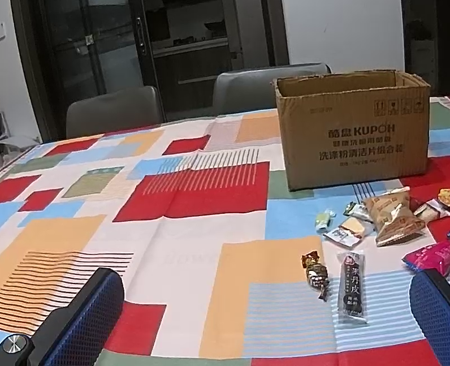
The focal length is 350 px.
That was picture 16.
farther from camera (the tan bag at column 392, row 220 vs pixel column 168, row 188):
pixel column 168, row 188
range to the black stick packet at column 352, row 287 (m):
0.320
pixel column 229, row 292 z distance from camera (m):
0.375
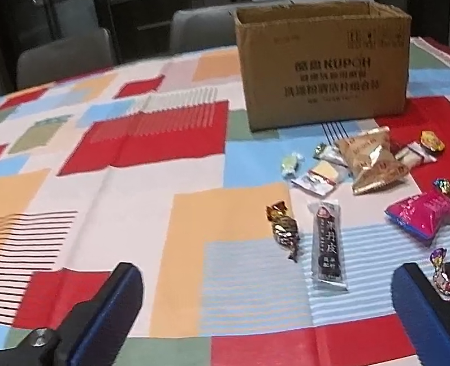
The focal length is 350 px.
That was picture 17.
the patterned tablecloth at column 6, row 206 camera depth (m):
0.438
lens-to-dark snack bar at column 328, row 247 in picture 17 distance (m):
0.278
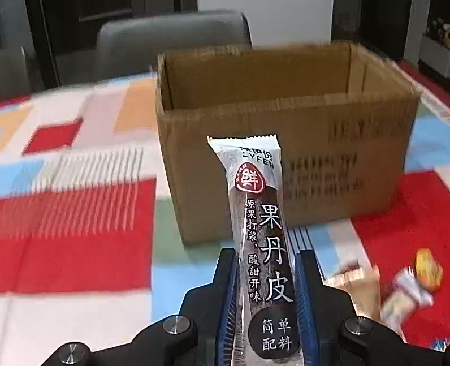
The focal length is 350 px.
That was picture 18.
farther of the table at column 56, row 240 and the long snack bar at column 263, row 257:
table
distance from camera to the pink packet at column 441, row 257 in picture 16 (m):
0.306
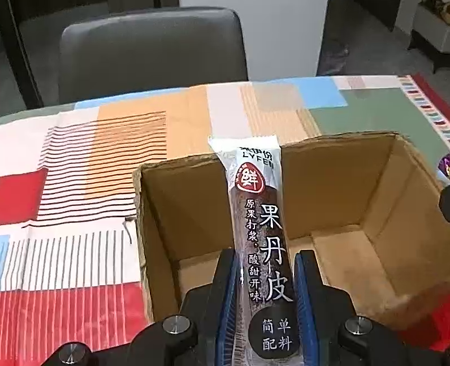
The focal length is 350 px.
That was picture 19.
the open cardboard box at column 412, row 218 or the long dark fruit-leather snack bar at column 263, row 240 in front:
long dark fruit-leather snack bar
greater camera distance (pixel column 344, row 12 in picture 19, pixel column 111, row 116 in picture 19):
pixel column 344, row 12 in picture 19
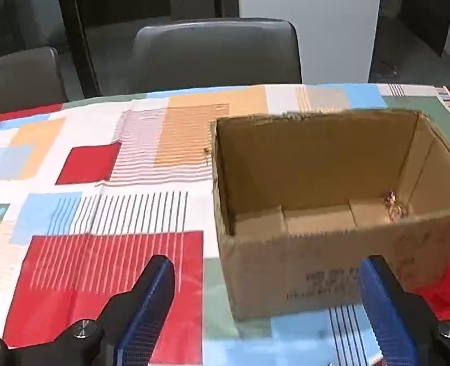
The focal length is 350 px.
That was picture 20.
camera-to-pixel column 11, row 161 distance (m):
0.584
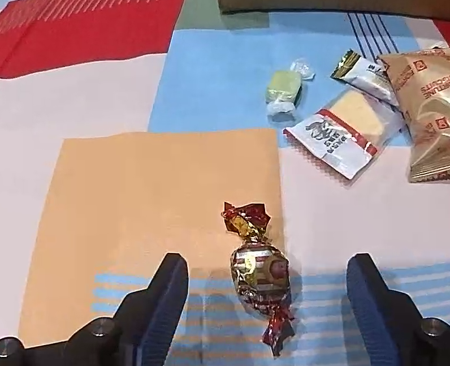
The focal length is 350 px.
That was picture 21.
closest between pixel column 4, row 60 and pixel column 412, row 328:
pixel column 412, row 328
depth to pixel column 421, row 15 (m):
0.234
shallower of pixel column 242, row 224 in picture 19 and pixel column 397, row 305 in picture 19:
pixel column 242, row 224 in picture 19
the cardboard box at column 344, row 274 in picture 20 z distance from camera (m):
0.282
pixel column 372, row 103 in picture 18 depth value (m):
0.265
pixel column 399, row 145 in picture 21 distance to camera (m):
0.171
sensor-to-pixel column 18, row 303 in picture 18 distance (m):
0.304
